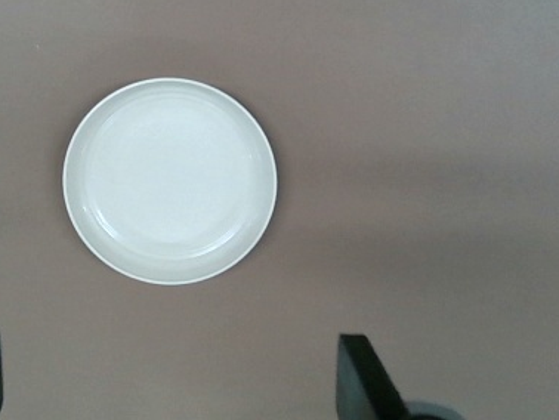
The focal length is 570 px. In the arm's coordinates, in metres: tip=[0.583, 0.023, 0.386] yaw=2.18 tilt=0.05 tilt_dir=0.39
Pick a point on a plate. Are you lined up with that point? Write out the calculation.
Plate: pixel (170, 181)
Where the gripper would land: (200, 135)
Offset right in the picture ≈ -0.030 m
Offset up in the picture ≈ -0.044 m
Picture right, in the arm's axes = (cos(yaw), sin(yaw)) = (cos(2.18), sin(2.18)) = (-0.572, 0.820)
Picture up, in the arm's axes = (-sin(yaw), cos(yaw)) = (-0.820, -0.572)
Move = offset right × picture right + offset up × picture up = -0.030 × (-0.572, 0.820) + (-0.044) × (-0.820, -0.572) = (0.053, 0.001) m
Goal = tip + move = (0.583, 0.023) + (0.053, 0.001) = (0.636, 0.024) m
Length of the move = √(0.053² + 0.001²) = 0.053 m
Lined up (within 0.02 m)? 0.053 ≥ 0.02, so no
